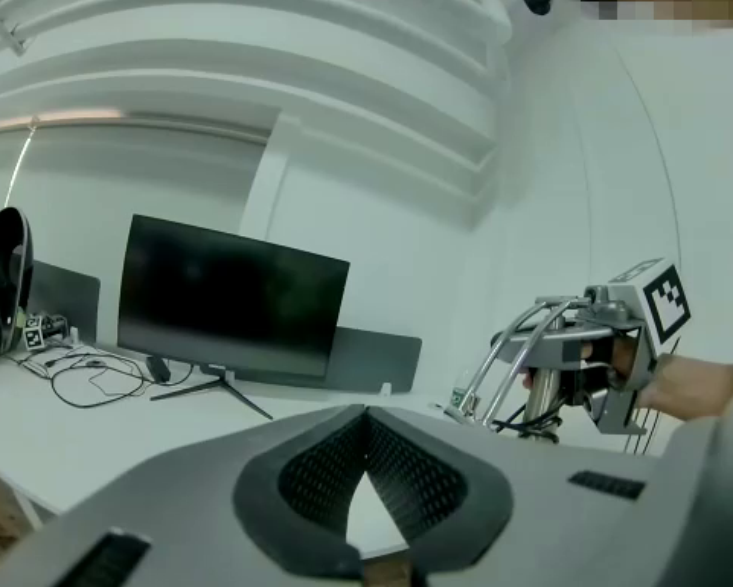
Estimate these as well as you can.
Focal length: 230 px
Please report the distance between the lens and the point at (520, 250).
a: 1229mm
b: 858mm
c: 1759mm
b
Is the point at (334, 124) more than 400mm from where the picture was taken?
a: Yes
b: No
a
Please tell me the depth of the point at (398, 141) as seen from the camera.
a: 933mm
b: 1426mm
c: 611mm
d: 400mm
a
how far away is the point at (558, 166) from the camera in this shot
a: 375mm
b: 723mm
b
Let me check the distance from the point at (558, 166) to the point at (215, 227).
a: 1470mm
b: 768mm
a
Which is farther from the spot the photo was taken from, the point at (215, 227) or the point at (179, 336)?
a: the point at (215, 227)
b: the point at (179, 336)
a
